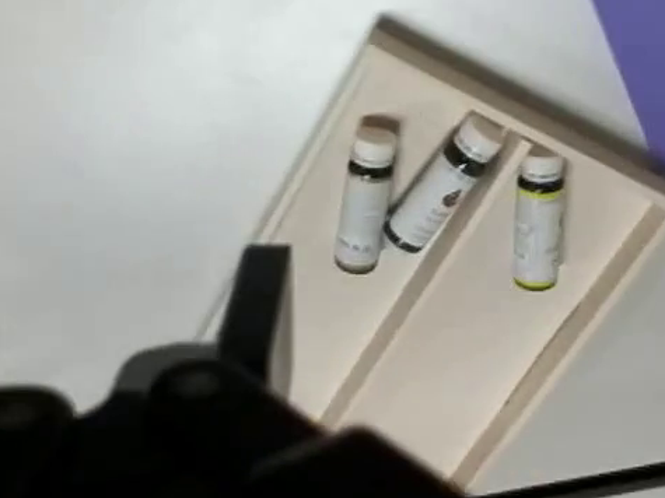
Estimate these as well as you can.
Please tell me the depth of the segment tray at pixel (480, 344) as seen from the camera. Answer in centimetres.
~59.4 cm
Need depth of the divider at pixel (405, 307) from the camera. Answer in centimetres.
~57.0 cm
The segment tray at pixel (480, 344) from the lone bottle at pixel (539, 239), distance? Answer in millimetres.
~90 mm
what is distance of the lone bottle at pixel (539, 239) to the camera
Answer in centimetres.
~53.1 cm
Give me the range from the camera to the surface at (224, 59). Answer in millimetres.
~518 mm
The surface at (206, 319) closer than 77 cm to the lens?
yes
